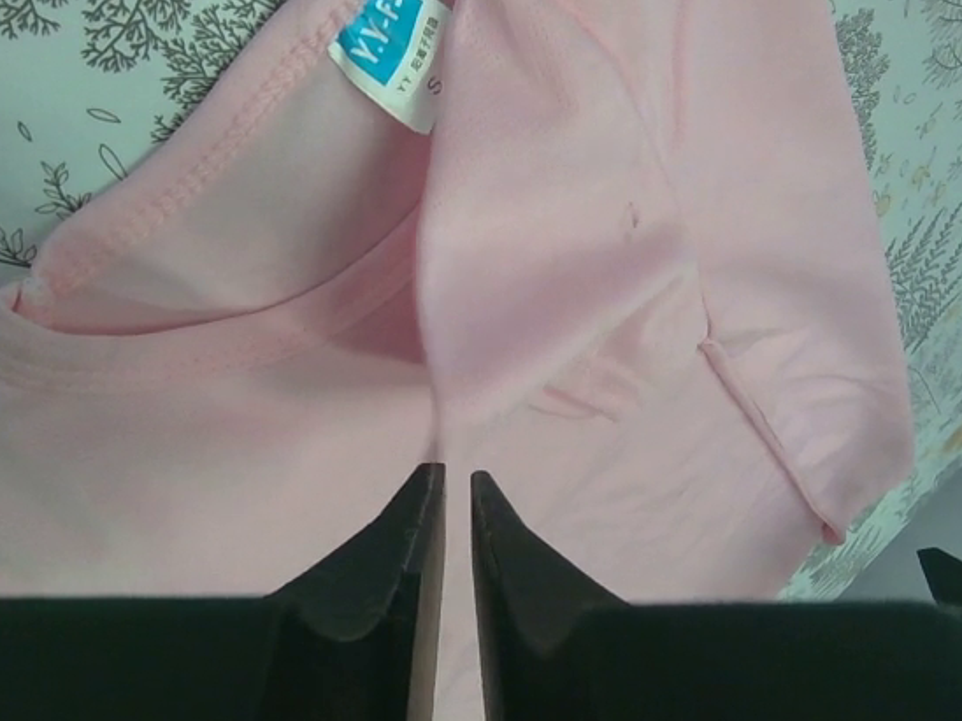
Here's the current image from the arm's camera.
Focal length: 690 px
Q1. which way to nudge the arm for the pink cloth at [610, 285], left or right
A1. I'm going with right.

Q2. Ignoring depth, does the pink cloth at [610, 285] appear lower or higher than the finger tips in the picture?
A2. In the picture, the pink cloth at [610, 285] appears higher than the finger tips.

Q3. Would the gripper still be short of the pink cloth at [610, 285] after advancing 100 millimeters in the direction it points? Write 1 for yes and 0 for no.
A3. 0

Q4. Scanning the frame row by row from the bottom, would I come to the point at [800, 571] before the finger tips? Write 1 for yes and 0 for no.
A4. 1.

